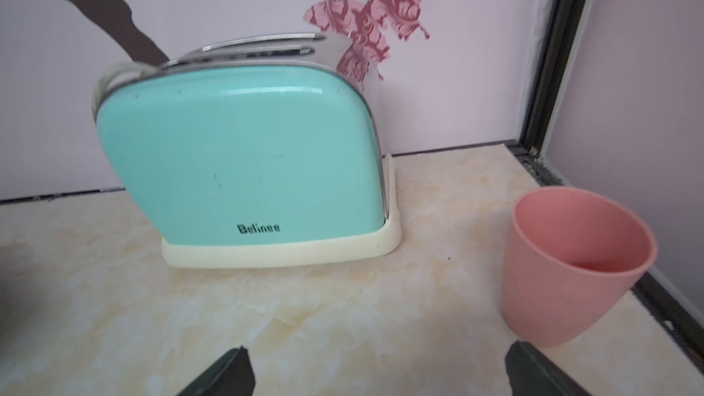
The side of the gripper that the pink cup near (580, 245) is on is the right.
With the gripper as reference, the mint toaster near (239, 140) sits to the left.
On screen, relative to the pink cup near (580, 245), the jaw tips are lower.
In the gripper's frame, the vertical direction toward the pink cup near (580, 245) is down.
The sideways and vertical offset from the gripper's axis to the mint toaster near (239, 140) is 12.0 cm left and 3.2 cm up.
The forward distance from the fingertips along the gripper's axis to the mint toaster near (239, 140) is 16.5 cm.
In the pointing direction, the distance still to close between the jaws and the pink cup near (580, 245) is 11.4 cm.
